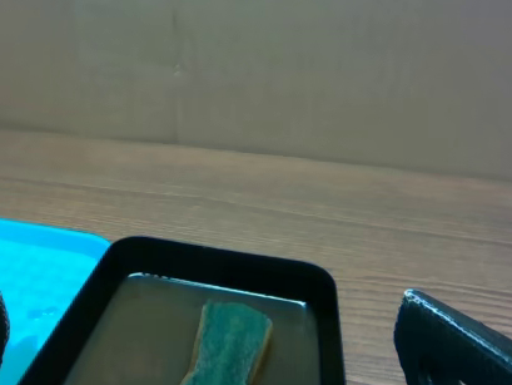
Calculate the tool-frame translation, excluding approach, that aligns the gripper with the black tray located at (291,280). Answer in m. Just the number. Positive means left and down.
-0.075, 0.159
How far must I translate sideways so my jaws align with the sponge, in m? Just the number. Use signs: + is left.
-0.024
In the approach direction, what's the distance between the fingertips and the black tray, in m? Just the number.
0.196
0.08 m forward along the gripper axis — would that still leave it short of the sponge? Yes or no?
yes
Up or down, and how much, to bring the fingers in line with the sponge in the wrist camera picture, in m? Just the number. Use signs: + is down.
0.158
